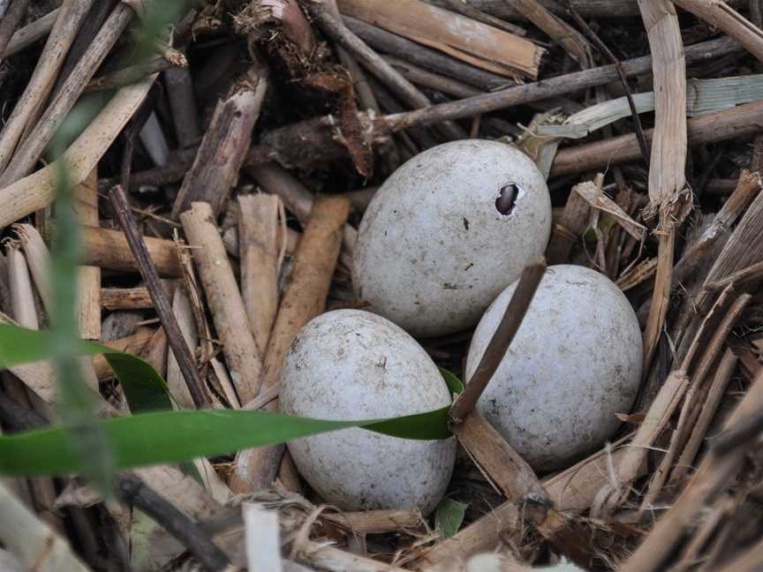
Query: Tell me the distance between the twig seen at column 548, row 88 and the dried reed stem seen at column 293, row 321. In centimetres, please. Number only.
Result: 8.2
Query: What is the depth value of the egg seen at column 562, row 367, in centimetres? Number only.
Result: 27.8
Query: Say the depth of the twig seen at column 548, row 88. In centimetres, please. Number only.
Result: 32.3
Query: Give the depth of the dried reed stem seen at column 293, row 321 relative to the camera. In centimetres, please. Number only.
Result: 31.6
